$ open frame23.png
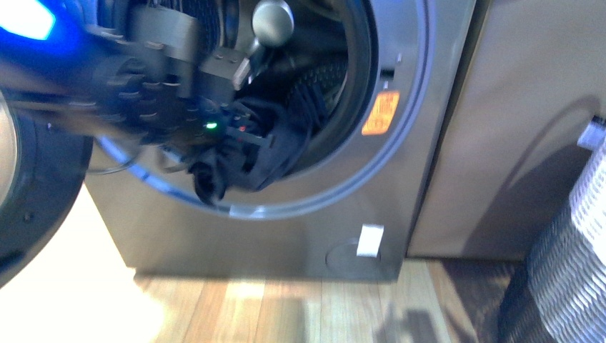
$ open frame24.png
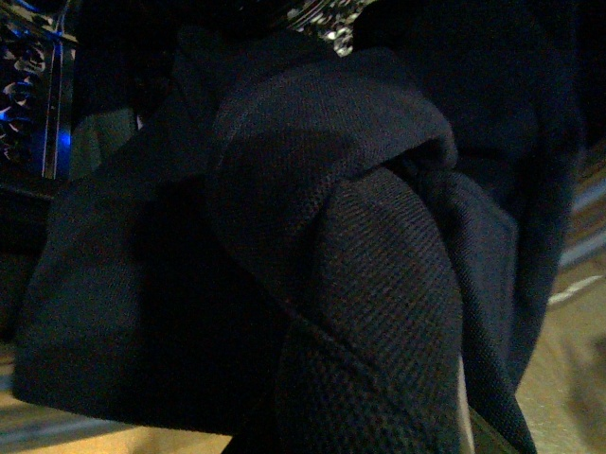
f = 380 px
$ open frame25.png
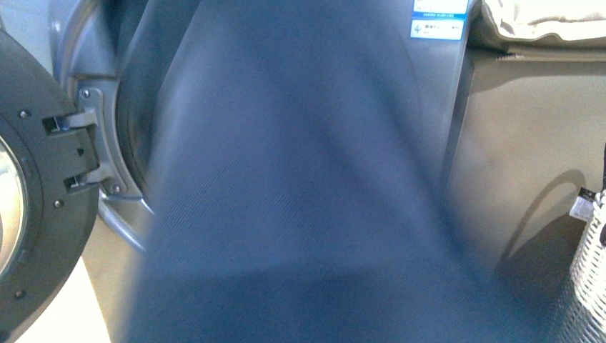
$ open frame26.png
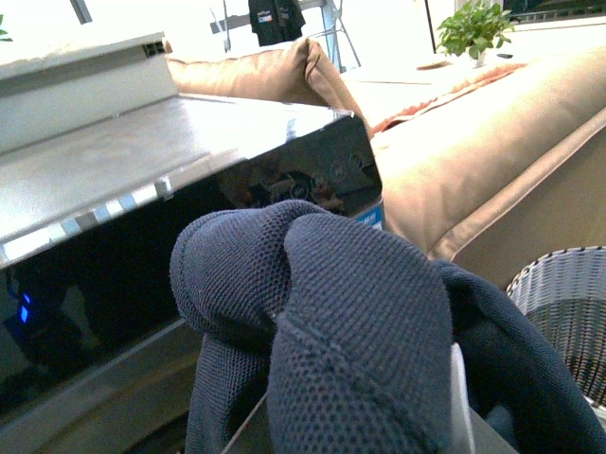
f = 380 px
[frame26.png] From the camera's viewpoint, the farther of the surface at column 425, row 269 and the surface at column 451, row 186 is the surface at column 451, row 186.
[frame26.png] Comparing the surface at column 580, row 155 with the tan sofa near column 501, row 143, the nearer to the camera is the tan sofa near column 501, row 143.
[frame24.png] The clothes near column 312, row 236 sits 6.4 cm from the camera.
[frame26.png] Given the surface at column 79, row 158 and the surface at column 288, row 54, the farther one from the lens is the surface at column 288, row 54.
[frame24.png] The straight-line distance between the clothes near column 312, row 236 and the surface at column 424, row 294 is 2.0 cm.
